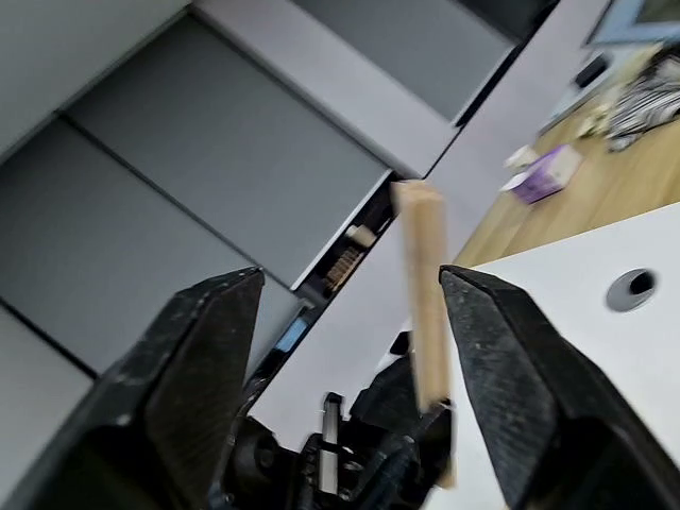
* **extra depth of the surface at x=248, y=476 over the surface at x=230, y=333:** 0.078 m.
* **extra depth of the surface at x=605, y=204 over the surface at x=224, y=398:** 0.460 m.
* **extra depth of the surface at x=315, y=437 over the surface at x=432, y=396:** 0.039 m.
* **the surface at x=618, y=213 range from camera:** 0.491 m.
* **distance the surface at x=224, y=398 to the surface at x=248, y=476:** 0.110 m.
